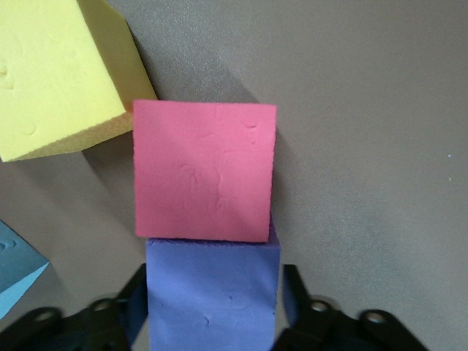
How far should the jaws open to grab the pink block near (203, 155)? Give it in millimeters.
Looks like 57 millimeters.

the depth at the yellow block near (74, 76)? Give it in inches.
Depth: 4.5 inches.

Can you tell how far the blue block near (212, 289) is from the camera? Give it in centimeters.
It's roughly 12.9 centimeters from the lens.

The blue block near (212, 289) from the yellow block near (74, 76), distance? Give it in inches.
4.3 inches or so.

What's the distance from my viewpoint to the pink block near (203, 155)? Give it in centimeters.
Close to 11.8 centimeters.

